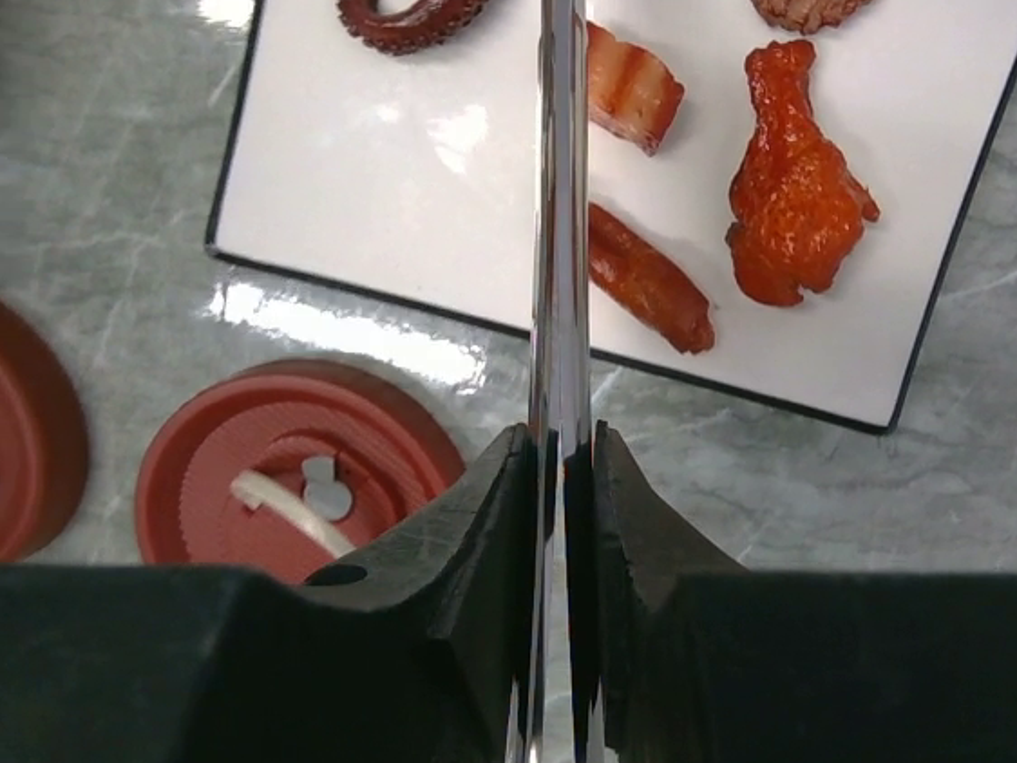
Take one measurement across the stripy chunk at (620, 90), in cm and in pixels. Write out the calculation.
Physical size ≈ 2.3 cm
Edge pixels: (601, 125), (644, 48)
Size in pixels = sqrt((644 - 601)^2 + (125 - 48)^2) = 88 px
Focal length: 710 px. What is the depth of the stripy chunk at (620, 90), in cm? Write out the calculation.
Depth = focal length * physical size / size in pixels = 710 * 2.3 / 88 = 18.6 cm
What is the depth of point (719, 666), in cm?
3.1
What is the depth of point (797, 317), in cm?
21.3
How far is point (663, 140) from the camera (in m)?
0.212
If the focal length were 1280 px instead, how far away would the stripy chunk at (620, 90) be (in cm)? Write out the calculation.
Depth = focal length * physical size / size in pixels = 1280 * 2.3 / 88 = 33.5 cm
